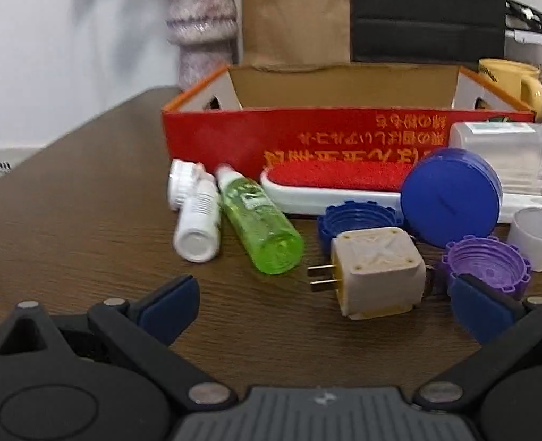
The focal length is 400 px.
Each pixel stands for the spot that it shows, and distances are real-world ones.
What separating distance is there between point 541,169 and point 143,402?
31.3 cm

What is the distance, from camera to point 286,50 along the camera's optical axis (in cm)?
65.0

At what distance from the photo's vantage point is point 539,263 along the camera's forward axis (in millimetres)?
207

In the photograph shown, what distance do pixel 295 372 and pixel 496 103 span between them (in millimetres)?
344

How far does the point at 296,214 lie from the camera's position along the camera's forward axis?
297mm

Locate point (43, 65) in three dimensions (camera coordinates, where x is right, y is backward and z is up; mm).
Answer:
(-613, -862, 381)

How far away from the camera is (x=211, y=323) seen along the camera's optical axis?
0.692 ft

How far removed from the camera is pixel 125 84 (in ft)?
2.757

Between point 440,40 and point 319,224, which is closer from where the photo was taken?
point 319,224

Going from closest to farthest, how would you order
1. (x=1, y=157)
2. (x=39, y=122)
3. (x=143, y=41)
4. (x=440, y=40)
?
(x=440, y=40), (x=143, y=41), (x=39, y=122), (x=1, y=157)

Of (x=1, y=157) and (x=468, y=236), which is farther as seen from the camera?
(x=1, y=157)

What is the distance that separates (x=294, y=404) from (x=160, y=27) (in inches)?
33.60

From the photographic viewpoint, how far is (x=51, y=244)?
0.288 metres

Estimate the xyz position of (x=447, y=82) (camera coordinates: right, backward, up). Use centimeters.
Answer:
(23.6, -47.4, 18.5)

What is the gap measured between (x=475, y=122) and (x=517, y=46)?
0.388 m

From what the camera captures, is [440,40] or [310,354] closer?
[310,354]

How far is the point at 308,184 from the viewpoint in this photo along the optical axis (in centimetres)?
28.0

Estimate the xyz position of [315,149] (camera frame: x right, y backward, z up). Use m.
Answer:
(0.036, -0.319, 0.058)

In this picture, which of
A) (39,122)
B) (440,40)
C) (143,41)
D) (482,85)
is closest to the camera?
(482,85)

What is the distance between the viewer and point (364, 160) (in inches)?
12.56

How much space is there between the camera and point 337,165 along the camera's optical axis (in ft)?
0.986

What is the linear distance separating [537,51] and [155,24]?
0.754 meters

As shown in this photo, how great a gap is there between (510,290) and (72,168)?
1.451 feet
